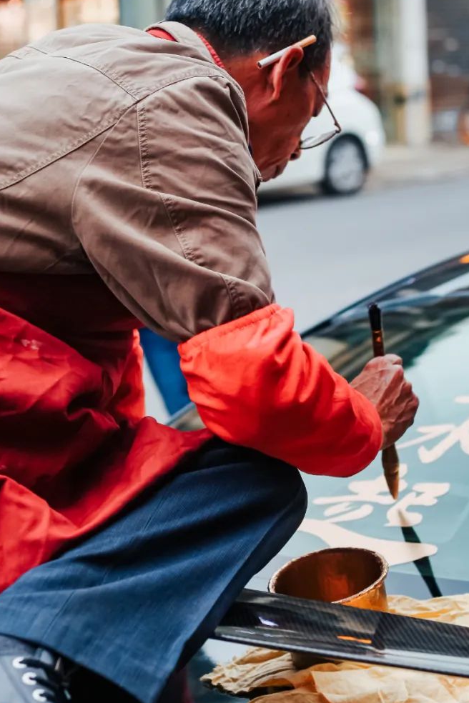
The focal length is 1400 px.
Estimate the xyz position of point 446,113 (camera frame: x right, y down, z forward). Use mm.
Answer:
(3031, -3399, 19945)

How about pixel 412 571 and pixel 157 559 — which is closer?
pixel 157 559

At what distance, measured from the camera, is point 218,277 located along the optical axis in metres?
1.64

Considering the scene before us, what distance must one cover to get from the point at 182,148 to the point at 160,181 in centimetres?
5

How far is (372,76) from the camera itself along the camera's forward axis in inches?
758

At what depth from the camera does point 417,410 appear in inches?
89.9

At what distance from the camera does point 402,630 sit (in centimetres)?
158

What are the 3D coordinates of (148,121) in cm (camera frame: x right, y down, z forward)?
(-10, -27, 168)

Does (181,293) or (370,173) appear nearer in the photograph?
(181,293)

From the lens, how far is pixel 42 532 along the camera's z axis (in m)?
1.73

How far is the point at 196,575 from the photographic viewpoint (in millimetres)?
1664

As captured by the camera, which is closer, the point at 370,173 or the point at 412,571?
the point at 412,571

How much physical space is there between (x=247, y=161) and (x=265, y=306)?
190mm

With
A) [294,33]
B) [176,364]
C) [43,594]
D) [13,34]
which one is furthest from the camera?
[13,34]

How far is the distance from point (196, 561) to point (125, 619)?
0.12 meters

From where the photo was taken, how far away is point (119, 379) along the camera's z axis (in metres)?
2.04

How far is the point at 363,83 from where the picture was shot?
18995 mm

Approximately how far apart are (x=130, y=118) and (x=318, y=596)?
745 mm

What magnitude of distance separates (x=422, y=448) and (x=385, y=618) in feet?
2.40

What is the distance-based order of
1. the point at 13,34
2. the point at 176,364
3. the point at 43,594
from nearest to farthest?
the point at 43,594 → the point at 176,364 → the point at 13,34

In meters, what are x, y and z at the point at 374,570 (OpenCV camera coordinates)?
(0.20, 0.31, 1.96)

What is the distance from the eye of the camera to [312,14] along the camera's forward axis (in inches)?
75.7

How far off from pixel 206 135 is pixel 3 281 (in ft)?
1.08
